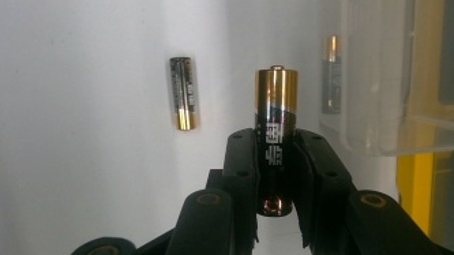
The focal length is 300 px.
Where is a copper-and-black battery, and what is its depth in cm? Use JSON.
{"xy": [276, 79], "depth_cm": 9.4}
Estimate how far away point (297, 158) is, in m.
0.097
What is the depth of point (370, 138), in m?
0.240
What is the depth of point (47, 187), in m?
0.214
